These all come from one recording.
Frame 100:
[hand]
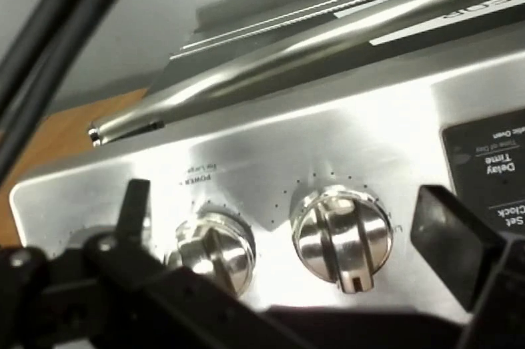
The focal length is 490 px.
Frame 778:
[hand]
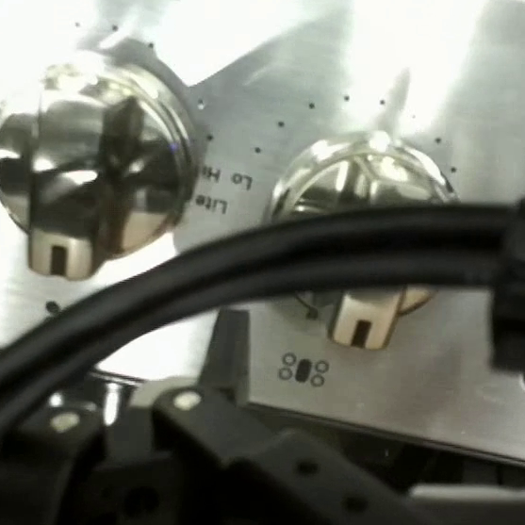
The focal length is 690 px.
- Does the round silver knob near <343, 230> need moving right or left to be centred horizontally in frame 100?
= left
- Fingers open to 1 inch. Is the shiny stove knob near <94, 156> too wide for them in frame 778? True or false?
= True.
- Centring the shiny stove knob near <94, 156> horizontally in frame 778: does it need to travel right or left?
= right
